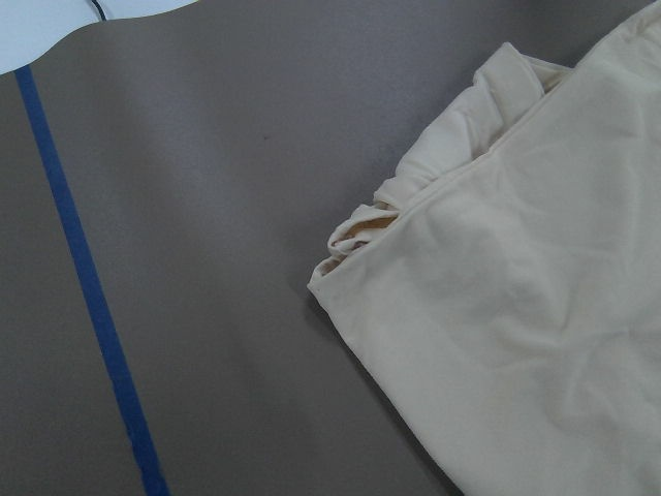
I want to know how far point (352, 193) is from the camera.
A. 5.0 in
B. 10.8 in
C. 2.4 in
B. 10.8 in

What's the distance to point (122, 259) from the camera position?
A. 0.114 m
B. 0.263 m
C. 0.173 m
B. 0.263 m

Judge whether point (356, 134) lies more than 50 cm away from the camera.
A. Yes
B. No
B. No

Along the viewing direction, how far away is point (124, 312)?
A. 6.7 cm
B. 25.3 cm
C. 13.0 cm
B. 25.3 cm

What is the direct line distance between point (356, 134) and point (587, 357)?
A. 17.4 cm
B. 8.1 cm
A. 17.4 cm

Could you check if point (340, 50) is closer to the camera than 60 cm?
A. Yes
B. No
A. Yes

